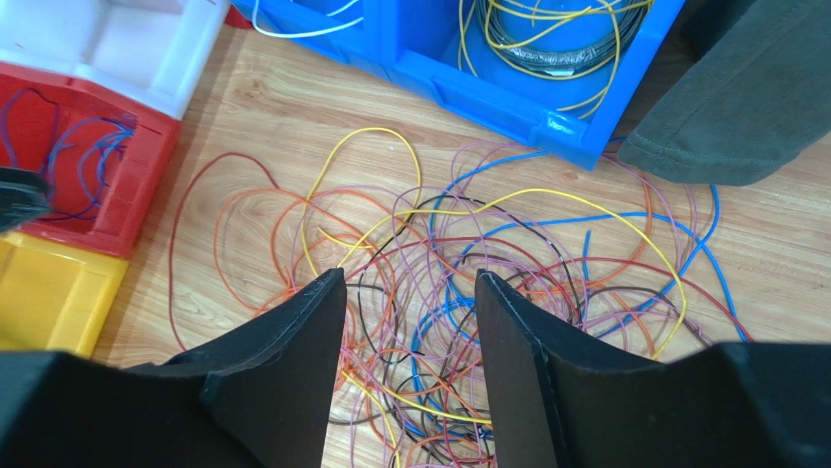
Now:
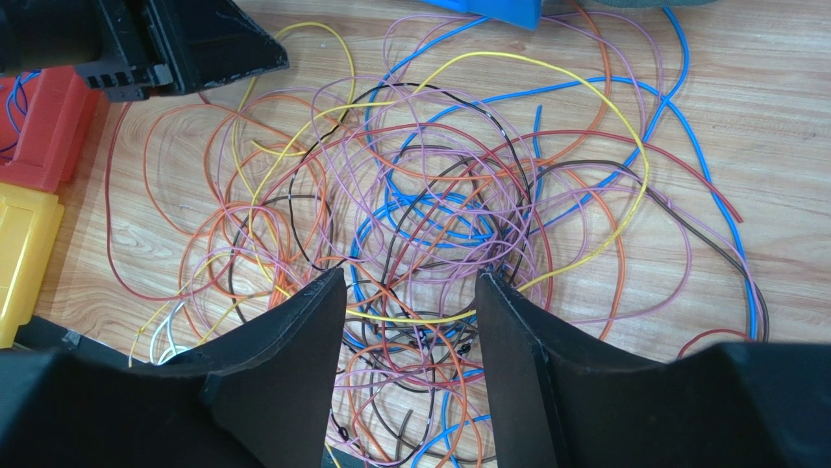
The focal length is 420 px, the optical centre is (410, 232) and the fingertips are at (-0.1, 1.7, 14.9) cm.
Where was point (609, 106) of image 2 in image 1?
[649, 241]
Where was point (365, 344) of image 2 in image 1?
[424, 432]
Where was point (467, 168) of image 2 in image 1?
[523, 280]
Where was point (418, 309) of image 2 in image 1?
[475, 405]
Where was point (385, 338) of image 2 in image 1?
[445, 430]
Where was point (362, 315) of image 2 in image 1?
[422, 408]
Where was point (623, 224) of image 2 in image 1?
[662, 347]
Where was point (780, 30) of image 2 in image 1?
[794, 193]
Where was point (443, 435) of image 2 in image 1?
out of view
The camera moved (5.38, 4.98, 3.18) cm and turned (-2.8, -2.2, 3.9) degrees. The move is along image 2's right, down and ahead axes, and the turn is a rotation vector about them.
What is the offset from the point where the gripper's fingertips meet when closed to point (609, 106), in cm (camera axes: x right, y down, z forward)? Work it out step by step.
Match in image 1: (649, 241)
Lens distortion: small
Without the rotation = (649, 241) rotated by (2.8, 2.2, -3.9) degrees = (670, 203)
Shift in y = 203 − 106 = 97 px
Pixels from centre = 203 − 232 = -29 px
Depth = (focal length × move down − pixels from centre × move ahead) ÷ shift = (420 × 4.98 − (-29) × 3.18) ÷ 97 = (2091.6 − (-92.22)) ÷ 97 = 2183.82 ÷ 97 = 22.5 cm
Right of the camera = (x − centre x) × depth ÷ focal length = (609 − 410) × 22.5 ÷ 420 = 10.7 cm
Down from the camera = (y − centre y) × depth ÷ focal length = (106 − 232) × 22.5 ÷ 420 = -6.8 cm
Offset = (right, down, depth) − fingertips = (10.7, -6.8, 22.5) − (-0.1, 1.7, 14.9) = (10.8, -8.5, 7.6) cm
Between the fingers? no
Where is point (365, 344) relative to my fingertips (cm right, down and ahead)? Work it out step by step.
Match in image 1: (424, 432)
Lens distortion: small
Without the rotation = (424, 432) rotated by (2.8, 2.2, -3.9) degrees = (452, 406)
Shift in x = 452 − 365 = 87 px
Pixels from centre = 452 − 410 = 42 px
Depth = (focal length × move right − pixels from centre × move ahead) ÷ shift = (420 × 5.38 − 42 × 3.18) ÷ 87 = (2259.6 − 133.56) ÷ 87 = 2126.04 ÷ 87 = 24.4 cm
Right of the camera = (x − centre x) × depth ÷ focal length = (365 − 410) × 24.4 ÷ 420 = -2.6 cm
Down from the camera = (y − centre y) × depth ÷ focal length = (344 − 232) × 24.4 ÷ 420 = 6.5 cm
Offset = (right, down, depth) − fingertips = (-2.6, 6.5, 24.4) − (-0.1, 1.7, 14.9) = (-2.5, 4.8, 9.5) cm
Between the fingers? no
